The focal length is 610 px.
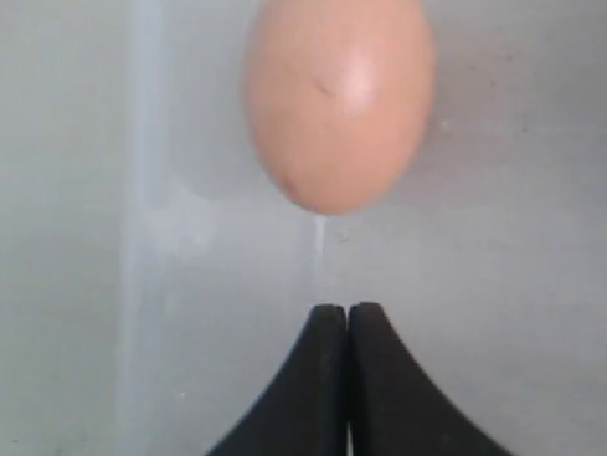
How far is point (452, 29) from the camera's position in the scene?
0.483ft

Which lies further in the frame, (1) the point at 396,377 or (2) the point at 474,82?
(2) the point at 474,82

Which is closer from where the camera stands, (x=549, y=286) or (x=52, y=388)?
(x=549, y=286)

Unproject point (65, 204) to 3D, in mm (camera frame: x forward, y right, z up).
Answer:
(271, -102, 11)

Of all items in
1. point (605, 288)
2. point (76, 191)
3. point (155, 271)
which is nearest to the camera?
point (605, 288)

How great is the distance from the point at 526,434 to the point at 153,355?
5.42 inches

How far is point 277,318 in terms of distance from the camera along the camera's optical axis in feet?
0.622

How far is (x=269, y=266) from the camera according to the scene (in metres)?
0.191

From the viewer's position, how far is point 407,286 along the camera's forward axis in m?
0.159

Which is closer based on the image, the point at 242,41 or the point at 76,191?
the point at 242,41

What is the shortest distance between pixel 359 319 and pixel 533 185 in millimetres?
57

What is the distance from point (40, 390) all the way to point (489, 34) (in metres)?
0.243

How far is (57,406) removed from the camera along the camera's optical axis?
0.274 meters

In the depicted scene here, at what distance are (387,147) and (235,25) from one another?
0.104 m

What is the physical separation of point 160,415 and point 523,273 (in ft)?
0.475

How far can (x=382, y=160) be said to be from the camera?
0.388 feet

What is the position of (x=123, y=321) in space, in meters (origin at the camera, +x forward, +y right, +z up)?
(0.243, -0.069, -0.035)

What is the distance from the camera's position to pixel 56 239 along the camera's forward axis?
0.275m

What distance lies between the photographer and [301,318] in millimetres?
184

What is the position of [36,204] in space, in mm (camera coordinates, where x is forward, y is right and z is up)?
(287, -121, 11)

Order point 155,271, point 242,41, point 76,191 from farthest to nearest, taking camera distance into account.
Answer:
point 76,191, point 155,271, point 242,41

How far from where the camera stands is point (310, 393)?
8.6 centimetres

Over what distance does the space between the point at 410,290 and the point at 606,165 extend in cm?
5.7
